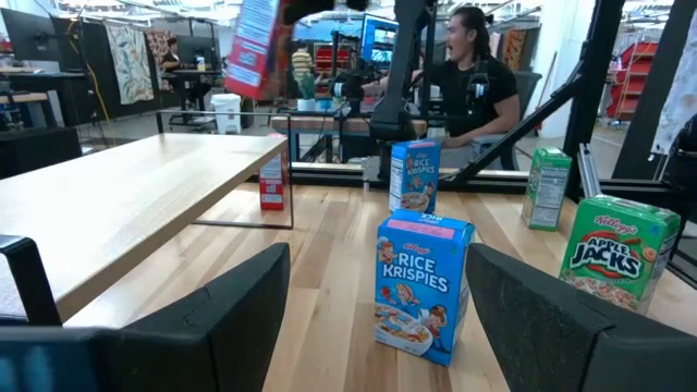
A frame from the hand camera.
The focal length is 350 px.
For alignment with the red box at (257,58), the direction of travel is left.
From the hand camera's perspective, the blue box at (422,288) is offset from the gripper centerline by 4.5 in down.
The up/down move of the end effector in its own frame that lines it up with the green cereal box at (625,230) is 3.4 in down.
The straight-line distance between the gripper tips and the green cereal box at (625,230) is 13.2 in.
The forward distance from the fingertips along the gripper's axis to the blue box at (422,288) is 6.1 in.
